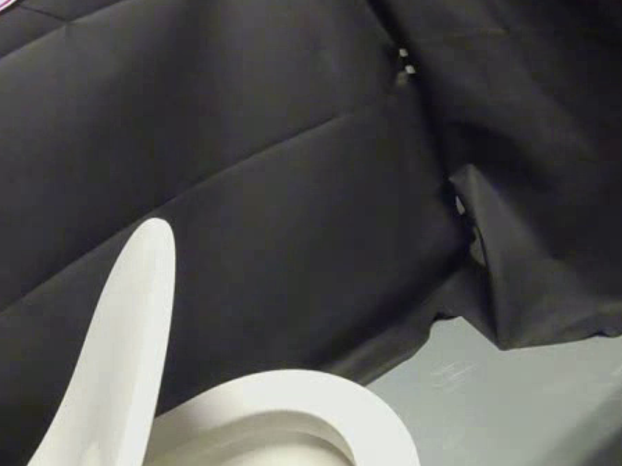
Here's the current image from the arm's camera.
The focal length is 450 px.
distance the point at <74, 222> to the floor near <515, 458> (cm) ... 83.9
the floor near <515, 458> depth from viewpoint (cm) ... 62.3
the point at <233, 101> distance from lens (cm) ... 72.8
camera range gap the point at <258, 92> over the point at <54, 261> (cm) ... 12.9
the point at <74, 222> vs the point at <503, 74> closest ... point at <74, 222>
